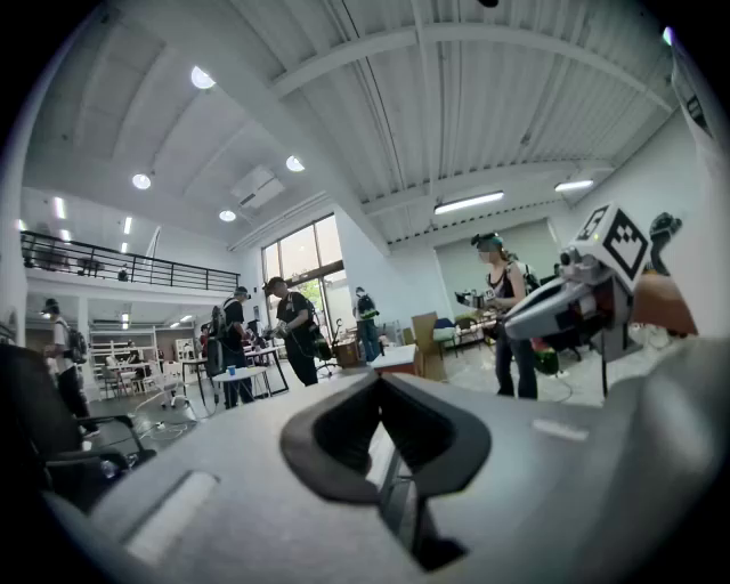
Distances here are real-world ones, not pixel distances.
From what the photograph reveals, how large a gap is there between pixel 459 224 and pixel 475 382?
3.607 metres

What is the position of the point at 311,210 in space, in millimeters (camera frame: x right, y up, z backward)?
(-1968, 2503, -5017)

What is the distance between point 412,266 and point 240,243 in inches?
244.93

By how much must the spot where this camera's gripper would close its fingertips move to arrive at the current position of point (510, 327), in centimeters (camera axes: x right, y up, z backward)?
(15.5, 0.7, -6.1)

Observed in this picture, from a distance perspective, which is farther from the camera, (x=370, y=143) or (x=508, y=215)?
(x=508, y=215)

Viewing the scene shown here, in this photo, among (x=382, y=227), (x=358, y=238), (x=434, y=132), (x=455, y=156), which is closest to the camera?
(x=434, y=132)

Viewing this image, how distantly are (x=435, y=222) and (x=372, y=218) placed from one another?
3.815 ft

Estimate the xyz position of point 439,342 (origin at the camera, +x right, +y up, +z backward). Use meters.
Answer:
(1.460, -1.198, -3.590)

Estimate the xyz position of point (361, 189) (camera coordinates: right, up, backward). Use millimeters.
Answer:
(-183, 1408, -2239)

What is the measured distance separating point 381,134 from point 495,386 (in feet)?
10.387

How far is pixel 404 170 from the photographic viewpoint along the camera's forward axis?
201.0cm

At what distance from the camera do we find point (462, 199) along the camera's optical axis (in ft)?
7.724

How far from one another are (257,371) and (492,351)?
3660 mm

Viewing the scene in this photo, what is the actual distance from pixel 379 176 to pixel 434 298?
295.4 cm

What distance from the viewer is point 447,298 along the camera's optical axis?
396.2 centimetres

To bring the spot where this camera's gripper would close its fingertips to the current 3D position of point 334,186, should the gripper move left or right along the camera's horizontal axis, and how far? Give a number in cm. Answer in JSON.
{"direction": "left", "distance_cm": 43.3}

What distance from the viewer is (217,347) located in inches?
68.28

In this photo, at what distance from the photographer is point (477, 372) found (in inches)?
87.96

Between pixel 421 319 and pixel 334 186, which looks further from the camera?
pixel 421 319

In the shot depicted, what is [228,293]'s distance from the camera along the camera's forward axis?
17.347 ft

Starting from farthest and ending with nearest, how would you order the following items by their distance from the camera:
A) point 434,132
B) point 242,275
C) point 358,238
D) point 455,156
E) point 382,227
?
point 242,275, point 358,238, point 382,227, point 455,156, point 434,132

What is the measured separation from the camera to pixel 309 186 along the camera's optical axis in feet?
15.207

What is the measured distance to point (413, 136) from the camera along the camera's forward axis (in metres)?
1.495

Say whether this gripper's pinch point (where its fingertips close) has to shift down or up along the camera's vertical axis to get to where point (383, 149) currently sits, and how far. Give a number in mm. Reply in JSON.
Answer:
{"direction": "up", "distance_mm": 1637}

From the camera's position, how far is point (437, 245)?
4.075 m

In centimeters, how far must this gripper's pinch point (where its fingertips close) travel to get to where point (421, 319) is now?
416.4

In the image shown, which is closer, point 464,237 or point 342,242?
point 464,237
